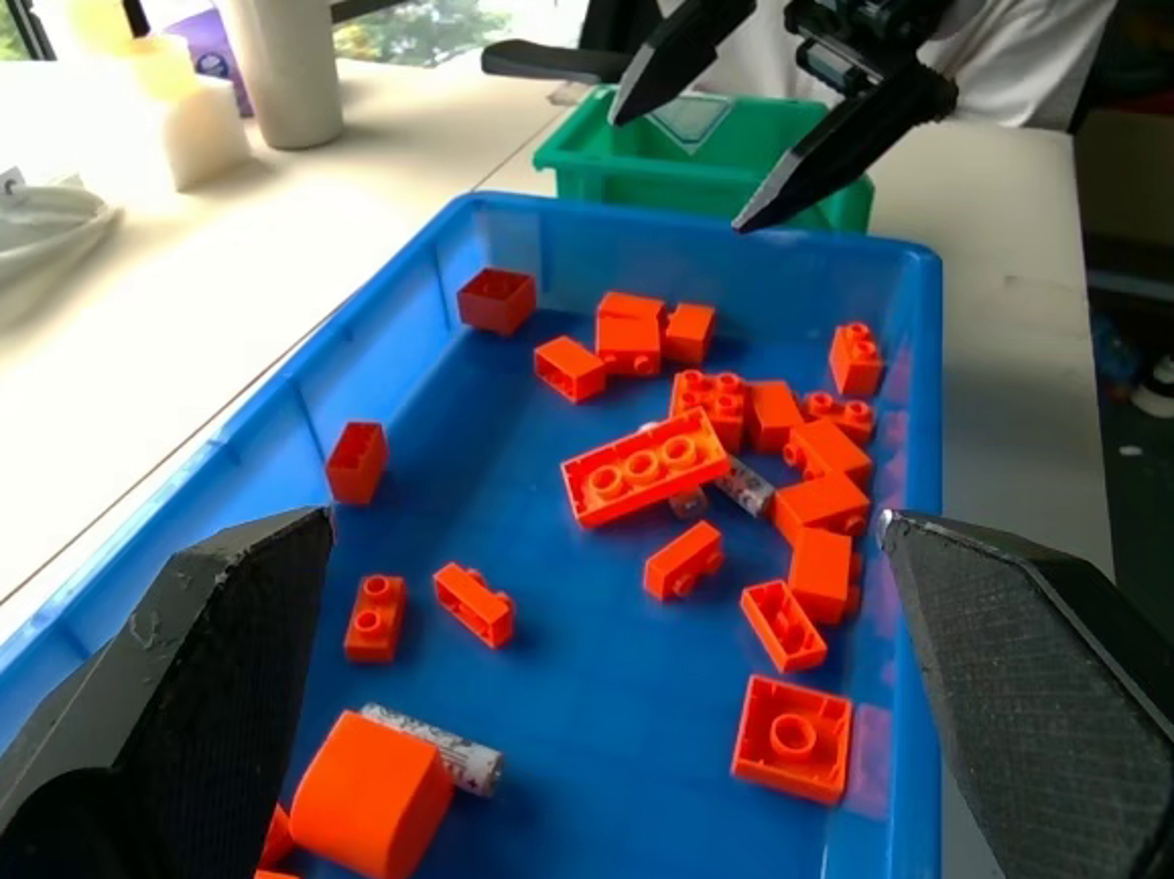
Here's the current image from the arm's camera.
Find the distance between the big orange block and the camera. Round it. Estimated at 20 cm.
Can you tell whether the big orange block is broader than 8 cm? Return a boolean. false
